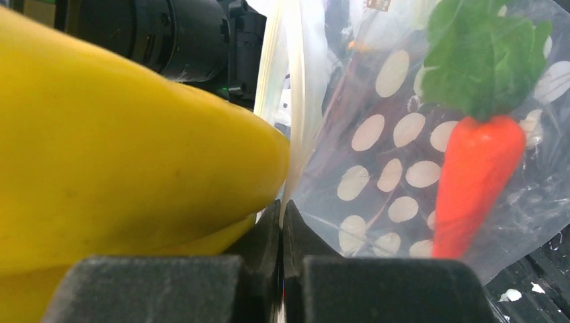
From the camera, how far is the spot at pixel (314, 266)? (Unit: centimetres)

3.4 cm.

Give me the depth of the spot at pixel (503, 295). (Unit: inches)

14.0 in.

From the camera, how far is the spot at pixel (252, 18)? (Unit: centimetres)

21.3 cm.

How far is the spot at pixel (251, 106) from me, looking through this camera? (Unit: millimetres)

227 mm.

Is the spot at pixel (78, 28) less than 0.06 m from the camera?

No.

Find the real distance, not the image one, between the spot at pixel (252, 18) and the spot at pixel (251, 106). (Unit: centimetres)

6.4 cm.

